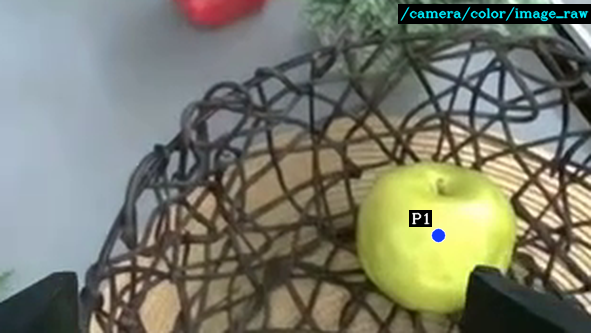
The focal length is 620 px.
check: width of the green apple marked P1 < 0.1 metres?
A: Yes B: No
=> A
